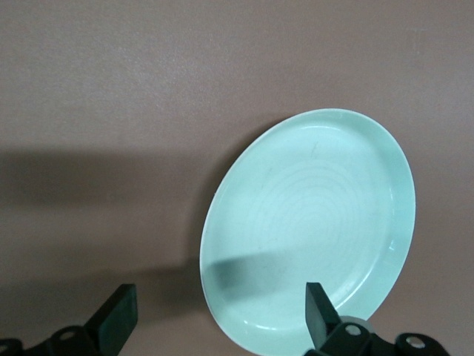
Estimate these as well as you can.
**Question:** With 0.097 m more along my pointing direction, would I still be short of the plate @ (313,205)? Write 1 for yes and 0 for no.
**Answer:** 0

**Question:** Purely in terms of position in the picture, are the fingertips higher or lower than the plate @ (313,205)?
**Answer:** The fingertips are lower in the picture.

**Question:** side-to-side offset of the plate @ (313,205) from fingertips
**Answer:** Close to 2.6 in to the right.

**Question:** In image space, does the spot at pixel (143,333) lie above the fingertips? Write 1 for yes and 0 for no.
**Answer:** 0.

